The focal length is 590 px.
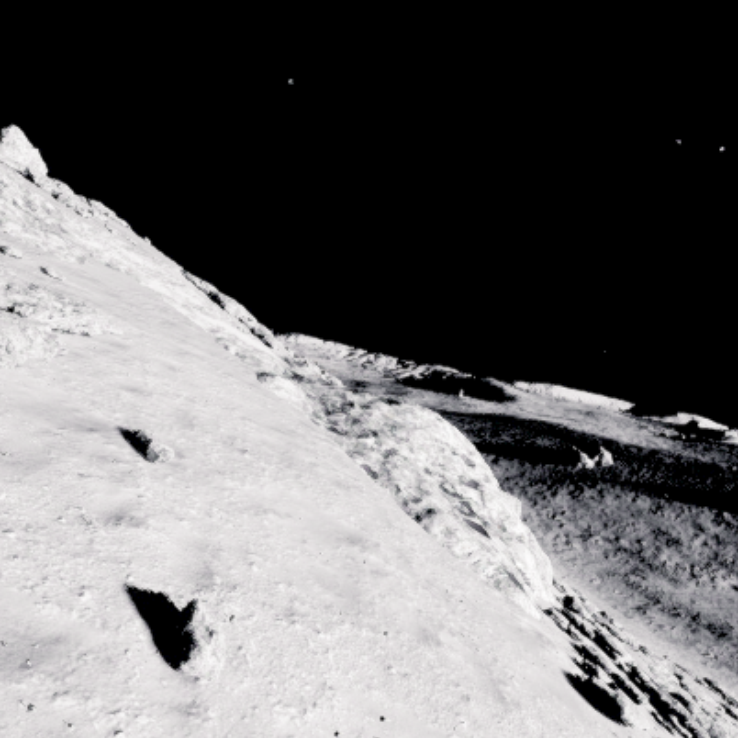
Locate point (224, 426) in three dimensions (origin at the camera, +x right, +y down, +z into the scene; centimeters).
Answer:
(-271, 110, 1062)

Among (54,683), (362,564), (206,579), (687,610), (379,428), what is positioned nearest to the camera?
(54,683)

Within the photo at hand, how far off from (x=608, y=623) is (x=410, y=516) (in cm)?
1524

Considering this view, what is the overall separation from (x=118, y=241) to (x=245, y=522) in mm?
18786

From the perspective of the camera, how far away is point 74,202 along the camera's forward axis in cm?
2650

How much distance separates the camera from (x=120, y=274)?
1782 cm

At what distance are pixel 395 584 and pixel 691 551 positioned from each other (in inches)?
2375

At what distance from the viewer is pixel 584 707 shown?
9142mm

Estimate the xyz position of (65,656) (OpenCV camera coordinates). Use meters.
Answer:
(-2.26, 2.13, 3.88)

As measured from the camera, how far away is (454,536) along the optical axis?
12700mm

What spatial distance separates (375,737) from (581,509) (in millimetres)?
65340

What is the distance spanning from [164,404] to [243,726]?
6.55 metres

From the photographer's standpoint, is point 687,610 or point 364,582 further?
point 687,610

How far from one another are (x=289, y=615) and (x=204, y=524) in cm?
160

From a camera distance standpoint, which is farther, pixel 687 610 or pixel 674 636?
pixel 687 610

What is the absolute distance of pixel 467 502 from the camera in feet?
52.3

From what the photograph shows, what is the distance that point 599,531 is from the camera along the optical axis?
197ft

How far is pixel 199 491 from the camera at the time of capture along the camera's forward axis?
24.9 feet

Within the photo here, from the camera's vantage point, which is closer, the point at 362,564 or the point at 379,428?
the point at 362,564

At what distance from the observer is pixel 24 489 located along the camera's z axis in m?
5.42

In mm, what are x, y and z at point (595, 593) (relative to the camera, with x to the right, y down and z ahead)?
(15936, 16276, 42880)

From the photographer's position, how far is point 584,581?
149 ft

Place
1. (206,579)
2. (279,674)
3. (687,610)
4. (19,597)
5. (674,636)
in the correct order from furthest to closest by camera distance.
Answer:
1. (687,610)
2. (674,636)
3. (206,579)
4. (279,674)
5. (19,597)
